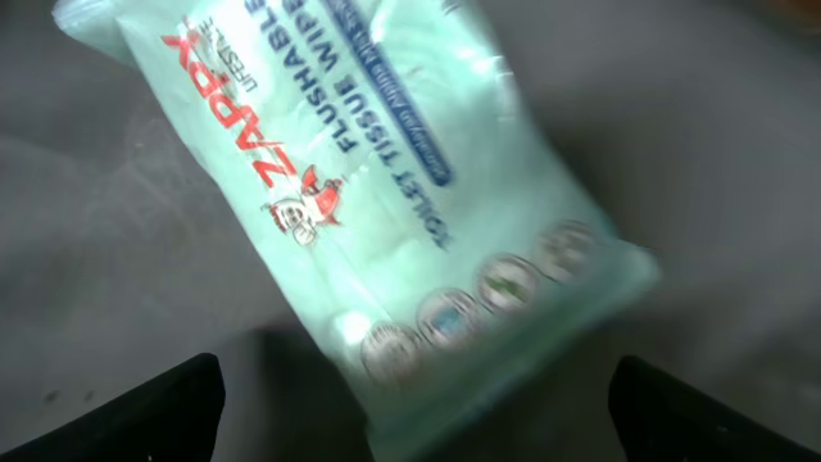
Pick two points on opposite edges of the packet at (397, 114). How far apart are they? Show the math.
True size ≈ 6.8 cm
Edge pixels: (244, 227), (494, 44)
Size in pixels = √((494 - 244)² + (227 - 44)²) = 310 px
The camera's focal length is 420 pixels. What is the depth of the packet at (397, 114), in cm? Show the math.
Depth = focal length · true size / size in pixels = 420 · 6.8 / 310 = 9.2 cm
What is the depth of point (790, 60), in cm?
12.6
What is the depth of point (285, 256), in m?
0.092
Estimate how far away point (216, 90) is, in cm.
8.2
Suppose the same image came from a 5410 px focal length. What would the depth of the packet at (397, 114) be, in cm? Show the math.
Depth = focal length · true size / size in pixels = 5410 · 6.8 / 310 = 118.7 cm
